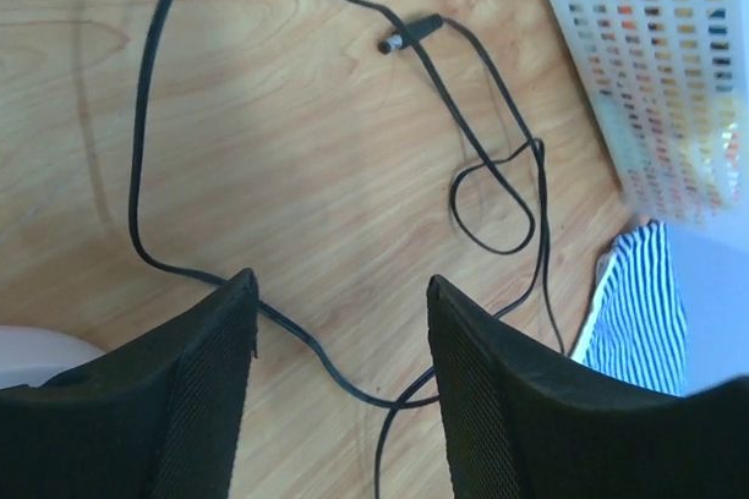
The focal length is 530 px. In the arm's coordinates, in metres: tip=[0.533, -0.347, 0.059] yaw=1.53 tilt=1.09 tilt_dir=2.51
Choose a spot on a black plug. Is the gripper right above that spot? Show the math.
Black plug: pixel (424, 27)
Going straight down, the gripper lands at: (257, 261)
Gap right in the image ~ 0.079 m
Gap up in the image ~ 0.092 m
Image right, in the arm's axes = (cos(yaw), sin(yaw)) = (cos(1.53), sin(1.53)) = (0.041, 0.999)
Image up, in the arm's axes = (-sin(yaw), cos(yaw)) = (-0.999, 0.041)
Move = gap right * image right + gap up * image up = 0.079 * (0.041, 0.999) + 0.092 * (-0.999, 0.041) = (-0.089, 0.083) m
Goal = tip + move = (0.533, -0.347) + (-0.089, 0.083) = (0.444, -0.264) m
Distance to move = sqrt((-0.089)**2 + 0.083**2) = 0.122 m
Lined up (within 0.02 m)? 0.122 >= 0.02, so no
